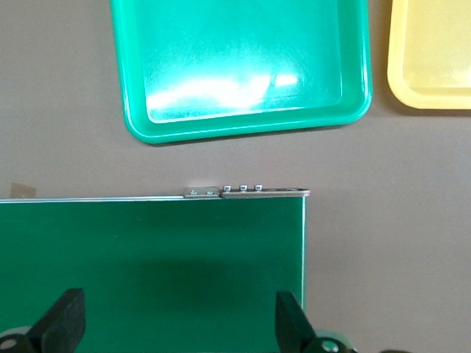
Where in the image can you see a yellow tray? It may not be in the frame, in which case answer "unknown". 433,45
